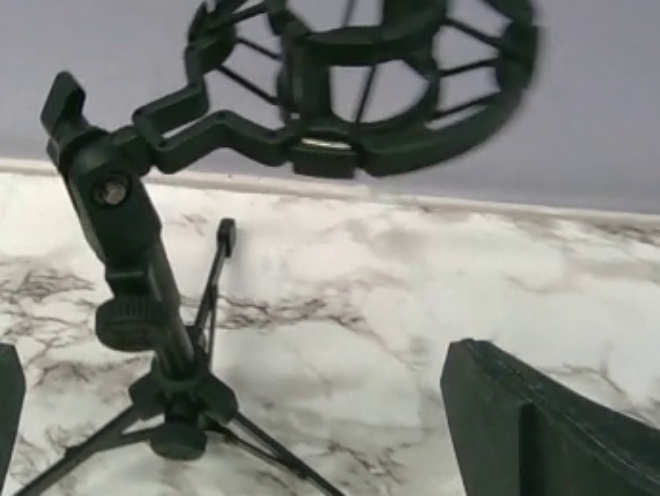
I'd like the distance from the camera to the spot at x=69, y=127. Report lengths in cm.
I'd estimate 19 cm.

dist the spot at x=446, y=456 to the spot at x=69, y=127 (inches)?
Roughly 9 in in a straight line.

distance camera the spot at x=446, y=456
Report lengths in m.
Around 0.34 m.

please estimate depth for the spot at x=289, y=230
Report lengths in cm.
Roughly 41 cm from the viewpoint.

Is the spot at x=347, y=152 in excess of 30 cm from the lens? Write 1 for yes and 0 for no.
0

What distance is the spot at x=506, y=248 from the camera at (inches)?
It's 16 in away.

